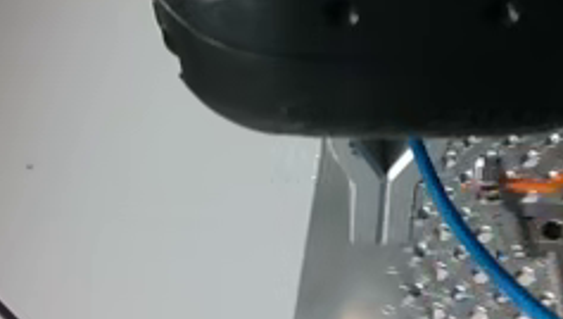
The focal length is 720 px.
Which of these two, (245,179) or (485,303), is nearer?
(485,303)

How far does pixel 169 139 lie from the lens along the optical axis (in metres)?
0.47

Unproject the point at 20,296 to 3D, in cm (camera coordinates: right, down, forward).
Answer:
(-16.1, 8.4, 45.5)

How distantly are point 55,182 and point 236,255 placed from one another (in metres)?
0.15

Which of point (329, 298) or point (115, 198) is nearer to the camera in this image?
point (329, 298)

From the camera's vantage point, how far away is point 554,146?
0.35 meters

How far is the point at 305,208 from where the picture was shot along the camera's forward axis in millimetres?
401

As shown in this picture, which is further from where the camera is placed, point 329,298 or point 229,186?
point 229,186

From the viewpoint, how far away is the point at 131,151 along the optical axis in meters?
0.47

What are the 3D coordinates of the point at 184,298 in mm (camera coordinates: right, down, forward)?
(-55, 78, 408)

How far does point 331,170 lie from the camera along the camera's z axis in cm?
39.6

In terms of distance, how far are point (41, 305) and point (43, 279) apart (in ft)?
0.06

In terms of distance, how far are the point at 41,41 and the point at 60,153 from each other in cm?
11.1

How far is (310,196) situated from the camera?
1.324 ft

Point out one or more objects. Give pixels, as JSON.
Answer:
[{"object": "small metal clip", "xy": [540, 229]}]

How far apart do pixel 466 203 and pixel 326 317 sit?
0.09 metres

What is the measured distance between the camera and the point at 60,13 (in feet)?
1.86

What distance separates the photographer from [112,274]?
435 mm
